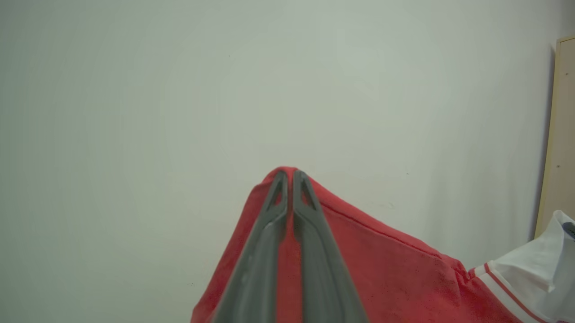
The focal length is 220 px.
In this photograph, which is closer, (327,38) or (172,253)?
(172,253)

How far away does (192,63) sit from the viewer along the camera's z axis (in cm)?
43.0

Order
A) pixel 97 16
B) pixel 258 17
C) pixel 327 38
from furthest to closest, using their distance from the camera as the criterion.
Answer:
pixel 327 38, pixel 258 17, pixel 97 16

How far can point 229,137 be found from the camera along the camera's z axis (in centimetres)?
46.7

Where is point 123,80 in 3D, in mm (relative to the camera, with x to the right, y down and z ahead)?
(-289, -132, 388)

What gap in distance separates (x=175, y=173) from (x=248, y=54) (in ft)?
0.953

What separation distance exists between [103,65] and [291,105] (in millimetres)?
365

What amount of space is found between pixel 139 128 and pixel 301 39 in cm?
40.4

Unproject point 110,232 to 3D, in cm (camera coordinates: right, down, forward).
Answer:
(-31.4, 14.1, 38.8)

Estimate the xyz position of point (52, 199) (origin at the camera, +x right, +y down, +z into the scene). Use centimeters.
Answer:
(-39.8, 7.7, 36.0)

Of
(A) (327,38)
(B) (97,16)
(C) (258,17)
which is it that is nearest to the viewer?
(B) (97,16)

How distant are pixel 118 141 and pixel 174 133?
94 millimetres

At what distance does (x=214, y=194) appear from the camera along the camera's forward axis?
18.15 inches

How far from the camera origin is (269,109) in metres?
0.500

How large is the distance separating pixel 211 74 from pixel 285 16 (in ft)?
0.746

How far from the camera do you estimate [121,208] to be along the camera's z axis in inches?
15.56

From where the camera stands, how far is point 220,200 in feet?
1.545

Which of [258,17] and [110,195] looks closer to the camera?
[110,195]

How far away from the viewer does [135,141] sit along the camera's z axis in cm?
40.1

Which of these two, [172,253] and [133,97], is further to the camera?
[172,253]

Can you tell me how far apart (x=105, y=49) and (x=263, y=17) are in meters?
0.313

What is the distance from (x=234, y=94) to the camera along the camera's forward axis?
1.527 ft

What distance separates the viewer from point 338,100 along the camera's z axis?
1.903ft
